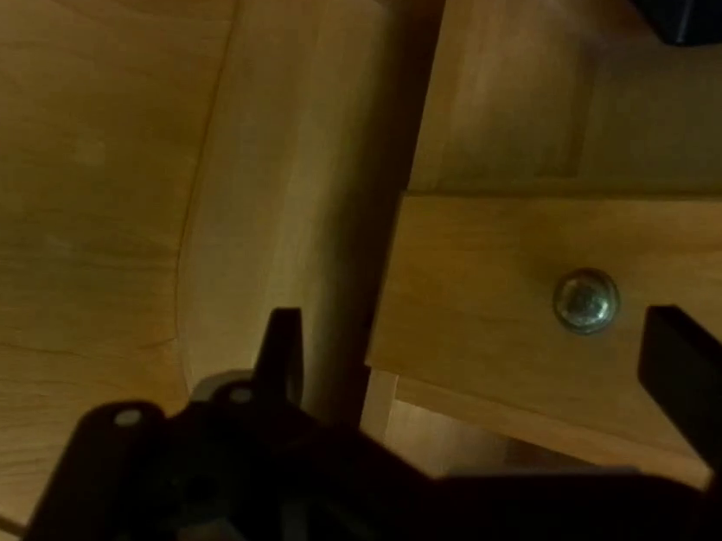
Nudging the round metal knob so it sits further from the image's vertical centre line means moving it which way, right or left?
Right
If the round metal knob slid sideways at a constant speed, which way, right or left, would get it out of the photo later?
Left
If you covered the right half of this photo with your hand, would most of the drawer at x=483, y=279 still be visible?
No
